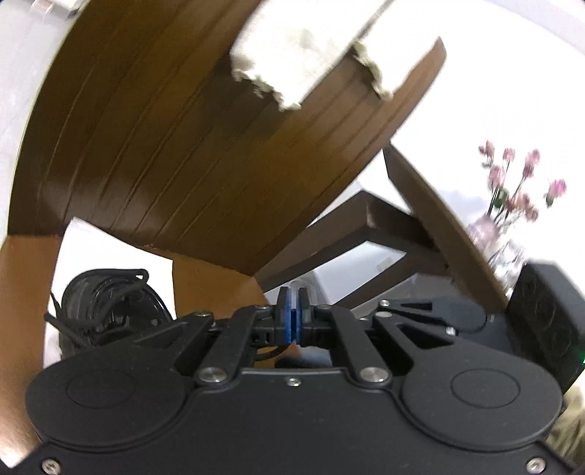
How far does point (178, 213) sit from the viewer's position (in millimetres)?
290

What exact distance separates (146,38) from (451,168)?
1.294 meters

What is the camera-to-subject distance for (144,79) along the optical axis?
0.547 feet

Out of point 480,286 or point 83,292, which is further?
point 480,286

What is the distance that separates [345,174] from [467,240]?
24.6cm

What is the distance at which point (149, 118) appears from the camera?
19.5 cm

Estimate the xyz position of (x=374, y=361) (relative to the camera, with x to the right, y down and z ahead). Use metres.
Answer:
(0.021, 0.033, 0.065)

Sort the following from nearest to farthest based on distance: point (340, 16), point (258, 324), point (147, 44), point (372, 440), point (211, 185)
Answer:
point (372, 440)
point (258, 324)
point (147, 44)
point (340, 16)
point (211, 185)

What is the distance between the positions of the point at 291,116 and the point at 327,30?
0.099 meters

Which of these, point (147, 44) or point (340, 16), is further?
point (340, 16)

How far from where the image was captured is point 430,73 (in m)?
0.325

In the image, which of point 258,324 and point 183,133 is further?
point 183,133

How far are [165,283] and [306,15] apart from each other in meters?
0.310

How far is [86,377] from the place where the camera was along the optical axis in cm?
4.8

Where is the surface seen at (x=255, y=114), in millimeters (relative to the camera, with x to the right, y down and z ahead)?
(-39, -117, 248)

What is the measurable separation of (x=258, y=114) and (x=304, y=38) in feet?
0.287

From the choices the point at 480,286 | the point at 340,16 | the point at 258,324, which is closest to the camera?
the point at 258,324

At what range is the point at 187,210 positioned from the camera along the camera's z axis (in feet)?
0.959

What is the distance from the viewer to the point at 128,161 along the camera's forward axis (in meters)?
0.213

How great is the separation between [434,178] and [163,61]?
4.152ft

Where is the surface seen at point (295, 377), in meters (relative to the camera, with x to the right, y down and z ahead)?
(0.000, 0.035, 0.062)

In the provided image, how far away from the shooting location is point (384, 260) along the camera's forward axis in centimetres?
127.9

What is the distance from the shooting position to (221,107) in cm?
22.6
